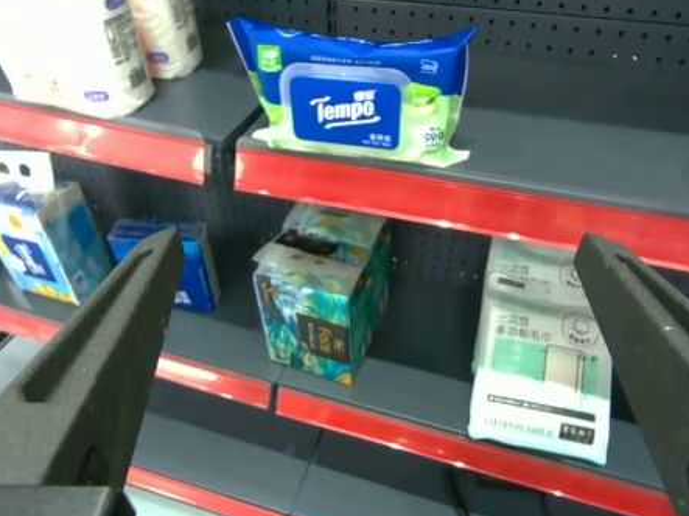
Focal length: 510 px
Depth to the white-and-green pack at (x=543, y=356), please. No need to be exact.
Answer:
678 millimeters.
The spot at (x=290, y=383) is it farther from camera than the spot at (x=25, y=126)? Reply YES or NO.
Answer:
YES.
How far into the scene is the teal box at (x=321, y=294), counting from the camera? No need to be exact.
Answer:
622 millimeters.
